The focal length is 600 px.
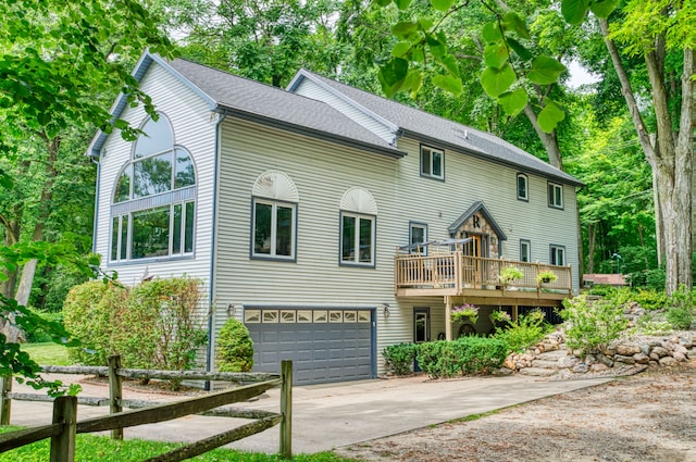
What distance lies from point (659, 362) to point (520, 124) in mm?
23165

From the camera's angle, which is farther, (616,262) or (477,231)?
(616,262)

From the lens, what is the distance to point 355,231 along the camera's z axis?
17.8 metres

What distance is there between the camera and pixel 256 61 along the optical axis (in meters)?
29.0

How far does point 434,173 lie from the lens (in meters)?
20.4

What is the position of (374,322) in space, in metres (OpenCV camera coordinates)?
(0.80, 2.73, 18.02)

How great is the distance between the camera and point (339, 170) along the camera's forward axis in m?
17.4

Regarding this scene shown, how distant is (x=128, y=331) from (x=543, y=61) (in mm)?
14074

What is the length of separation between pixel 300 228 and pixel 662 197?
493 inches

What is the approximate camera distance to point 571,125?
3484cm

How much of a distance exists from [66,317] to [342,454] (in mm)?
12229

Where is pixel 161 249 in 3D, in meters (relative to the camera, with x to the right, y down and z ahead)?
(-4.95, 0.49, 15.98)

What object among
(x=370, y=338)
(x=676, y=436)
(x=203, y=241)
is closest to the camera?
(x=676, y=436)

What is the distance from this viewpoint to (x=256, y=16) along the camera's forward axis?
3103 cm

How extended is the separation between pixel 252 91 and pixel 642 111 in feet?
83.6

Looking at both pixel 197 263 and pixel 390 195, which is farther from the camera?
pixel 390 195

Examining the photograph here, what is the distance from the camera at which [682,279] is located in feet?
63.6

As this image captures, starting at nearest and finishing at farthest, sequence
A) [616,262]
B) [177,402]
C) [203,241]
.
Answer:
[177,402] < [203,241] < [616,262]

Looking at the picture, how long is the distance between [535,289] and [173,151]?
12772 millimetres

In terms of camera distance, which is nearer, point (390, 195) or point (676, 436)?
point (676, 436)

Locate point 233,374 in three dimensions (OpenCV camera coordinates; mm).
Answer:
(-1309, 1638, 6871)

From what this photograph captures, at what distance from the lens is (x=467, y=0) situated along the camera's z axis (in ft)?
8.41

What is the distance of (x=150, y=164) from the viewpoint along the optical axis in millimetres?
16922
